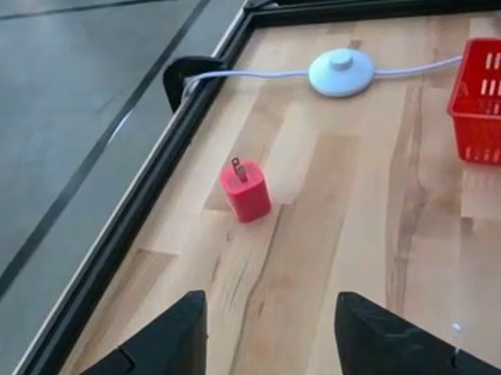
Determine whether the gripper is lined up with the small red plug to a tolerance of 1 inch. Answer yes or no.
No

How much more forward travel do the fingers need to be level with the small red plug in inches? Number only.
10.7

